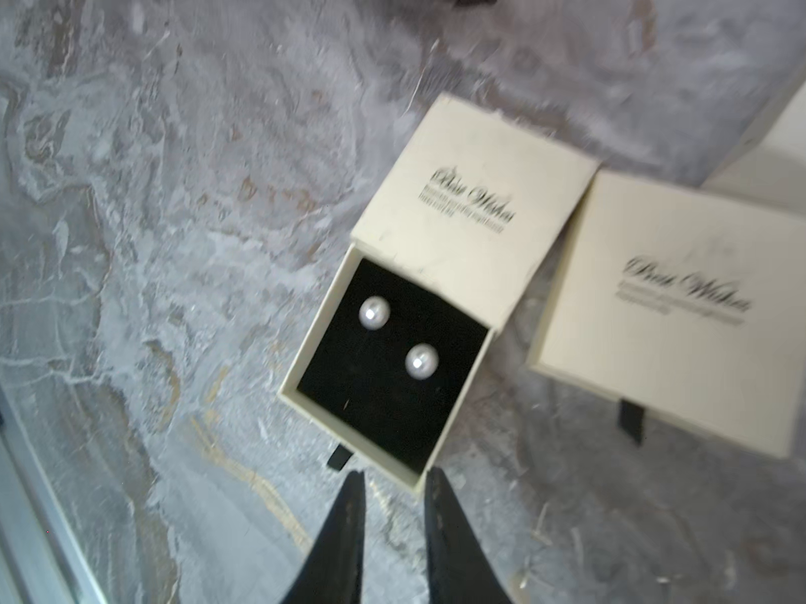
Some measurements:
Before approaching the cream cardboard box near (x=476, y=198), the arm must first move 1 inch right and 2 inches up.
Along where the gripper points, the separation between its tips and the cream cardboard box near (x=476, y=198) is 4 inches.
